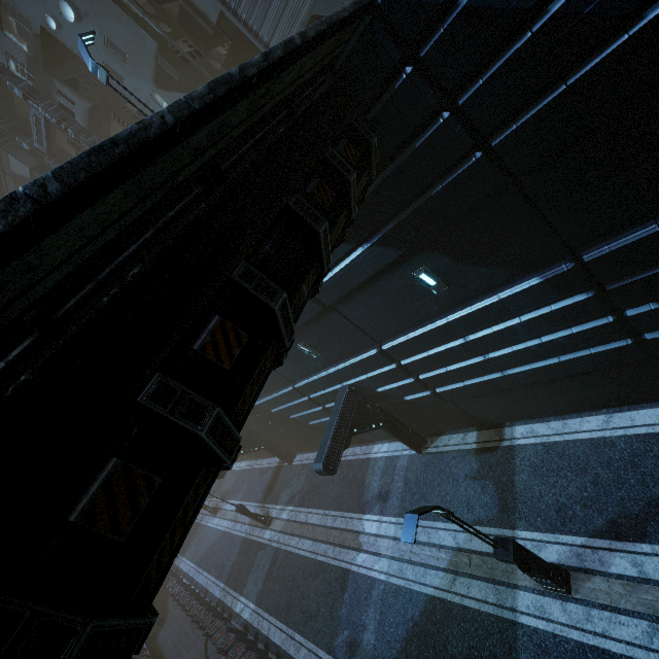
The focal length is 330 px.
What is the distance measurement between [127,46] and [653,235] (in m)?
25.9

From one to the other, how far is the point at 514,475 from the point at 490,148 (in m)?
10.4

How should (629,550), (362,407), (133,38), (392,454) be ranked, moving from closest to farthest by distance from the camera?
(629,550) < (362,407) < (392,454) < (133,38)

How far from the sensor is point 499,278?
314 inches

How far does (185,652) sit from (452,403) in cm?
2311

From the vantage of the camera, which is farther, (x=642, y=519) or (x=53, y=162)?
(x=53, y=162)

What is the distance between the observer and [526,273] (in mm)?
7828

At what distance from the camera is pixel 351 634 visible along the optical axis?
40.8 feet

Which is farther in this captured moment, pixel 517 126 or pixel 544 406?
pixel 544 406

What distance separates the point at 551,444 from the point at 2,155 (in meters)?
39.0

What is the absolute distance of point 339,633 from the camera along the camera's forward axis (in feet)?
42.2

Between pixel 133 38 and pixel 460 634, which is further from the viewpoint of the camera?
pixel 133 38

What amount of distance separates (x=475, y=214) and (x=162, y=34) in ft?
69.1

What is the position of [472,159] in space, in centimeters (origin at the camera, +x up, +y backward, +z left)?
(315, -608, -263)

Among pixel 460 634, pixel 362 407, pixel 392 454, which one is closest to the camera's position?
pixel 460 634

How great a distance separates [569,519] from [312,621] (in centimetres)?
1153

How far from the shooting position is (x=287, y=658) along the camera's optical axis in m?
14.1

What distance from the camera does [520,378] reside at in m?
10.1

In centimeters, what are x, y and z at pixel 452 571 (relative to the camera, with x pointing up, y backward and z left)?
(-808, -1098, -410)

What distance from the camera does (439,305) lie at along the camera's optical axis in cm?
923

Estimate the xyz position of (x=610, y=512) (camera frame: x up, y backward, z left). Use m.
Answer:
(-4.85, -8.75, -7.45)

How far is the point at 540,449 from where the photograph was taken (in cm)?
1109

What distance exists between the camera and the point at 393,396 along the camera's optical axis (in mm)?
13391
